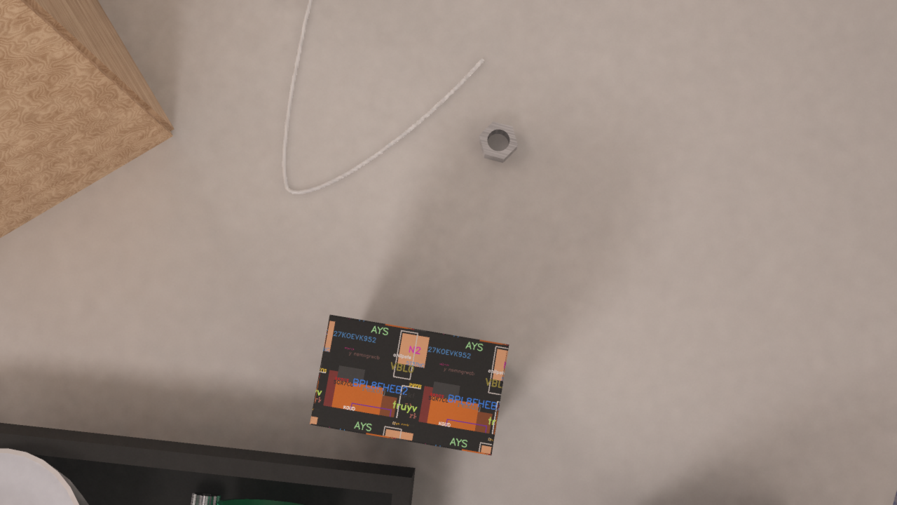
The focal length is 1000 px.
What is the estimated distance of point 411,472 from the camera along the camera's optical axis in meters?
0.689

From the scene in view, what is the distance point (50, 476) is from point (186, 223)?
0.664ft

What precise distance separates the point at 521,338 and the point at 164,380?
264 mm

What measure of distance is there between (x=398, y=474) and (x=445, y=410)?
12.7cm

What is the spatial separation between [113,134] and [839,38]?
1.780ft

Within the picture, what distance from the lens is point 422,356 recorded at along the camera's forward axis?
560 mm

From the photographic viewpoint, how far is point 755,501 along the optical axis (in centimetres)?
72.3

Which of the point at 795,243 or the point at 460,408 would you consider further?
the point at 795,243

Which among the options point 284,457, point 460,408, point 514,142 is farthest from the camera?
point 514,142

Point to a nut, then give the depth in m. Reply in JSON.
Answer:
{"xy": [501, 130], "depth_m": 0.747}

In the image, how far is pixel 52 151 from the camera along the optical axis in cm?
66.3

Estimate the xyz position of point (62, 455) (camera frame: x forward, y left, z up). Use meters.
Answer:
(0.653, 0.252, -0.132)

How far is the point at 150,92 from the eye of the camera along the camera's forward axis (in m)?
0.748

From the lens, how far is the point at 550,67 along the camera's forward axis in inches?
30.08

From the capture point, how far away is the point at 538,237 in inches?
29.43

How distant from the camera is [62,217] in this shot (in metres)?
0.749

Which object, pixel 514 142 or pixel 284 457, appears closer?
pixel 284 457

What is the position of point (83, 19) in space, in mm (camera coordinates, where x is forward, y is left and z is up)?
(630, 230, 147)
